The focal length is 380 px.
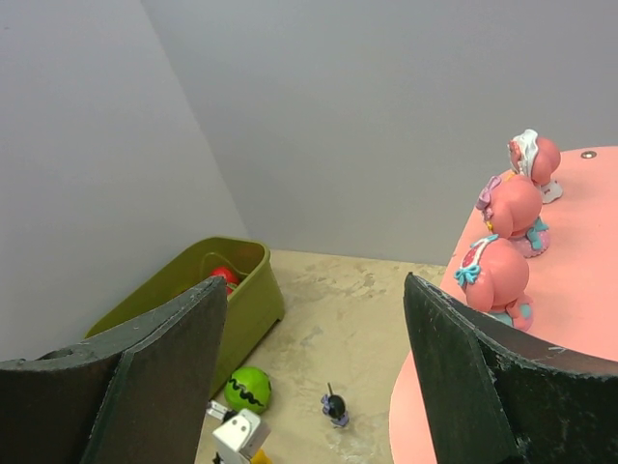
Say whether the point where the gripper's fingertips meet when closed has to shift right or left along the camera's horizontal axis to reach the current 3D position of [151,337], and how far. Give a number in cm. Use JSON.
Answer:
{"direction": "left", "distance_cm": 3.7}

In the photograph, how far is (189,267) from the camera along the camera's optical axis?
94.1 cm

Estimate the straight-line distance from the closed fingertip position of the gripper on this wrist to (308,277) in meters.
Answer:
0.824

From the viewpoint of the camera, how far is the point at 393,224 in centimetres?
85.8

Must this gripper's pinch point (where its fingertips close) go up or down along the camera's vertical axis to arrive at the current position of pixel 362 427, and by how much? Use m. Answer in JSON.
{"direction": "down", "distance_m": 0.282}

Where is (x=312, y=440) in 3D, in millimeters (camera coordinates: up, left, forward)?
(-325, 7, 608)

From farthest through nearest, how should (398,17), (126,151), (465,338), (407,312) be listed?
(126,151) > (398,17) > (407,312) > (465,338)

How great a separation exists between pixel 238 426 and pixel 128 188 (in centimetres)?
62.8

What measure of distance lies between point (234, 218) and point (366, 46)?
630 mm

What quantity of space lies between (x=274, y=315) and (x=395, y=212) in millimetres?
347

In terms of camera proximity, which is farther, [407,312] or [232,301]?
[232,301]

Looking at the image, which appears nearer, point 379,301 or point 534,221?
point 534,221

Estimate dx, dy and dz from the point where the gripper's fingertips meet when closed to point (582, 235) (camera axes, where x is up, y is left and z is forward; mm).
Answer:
(20, -204, 137)

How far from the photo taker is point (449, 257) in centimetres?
83.1

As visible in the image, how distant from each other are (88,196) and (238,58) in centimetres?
42.9

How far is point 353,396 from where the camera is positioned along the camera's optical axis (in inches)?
25.51

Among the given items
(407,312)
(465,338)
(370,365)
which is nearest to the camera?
(465,338)

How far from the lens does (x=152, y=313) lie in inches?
4.06

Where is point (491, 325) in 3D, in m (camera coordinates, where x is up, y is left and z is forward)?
(-0.022, -0.043, 0.094)

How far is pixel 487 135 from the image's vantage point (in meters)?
0.641

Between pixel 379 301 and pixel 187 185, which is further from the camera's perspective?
pixel 187 185

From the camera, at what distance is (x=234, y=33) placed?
2.539 ft

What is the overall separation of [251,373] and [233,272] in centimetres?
33.9

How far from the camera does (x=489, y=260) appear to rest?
223mm

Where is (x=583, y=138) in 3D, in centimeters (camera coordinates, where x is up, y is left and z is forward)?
(15.1, -40.5, 57.0)

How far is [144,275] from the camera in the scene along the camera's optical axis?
894mm

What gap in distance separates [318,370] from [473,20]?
63.7 cm
